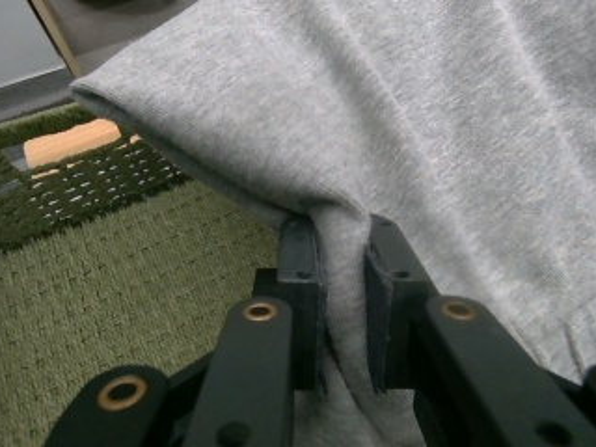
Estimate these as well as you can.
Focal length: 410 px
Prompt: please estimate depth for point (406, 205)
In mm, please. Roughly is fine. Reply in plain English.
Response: The estimated depth of point (406, 205) from the camera is 109 mm.

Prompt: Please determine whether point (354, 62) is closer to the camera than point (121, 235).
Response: Yes.

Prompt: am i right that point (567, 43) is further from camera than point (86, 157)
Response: No.

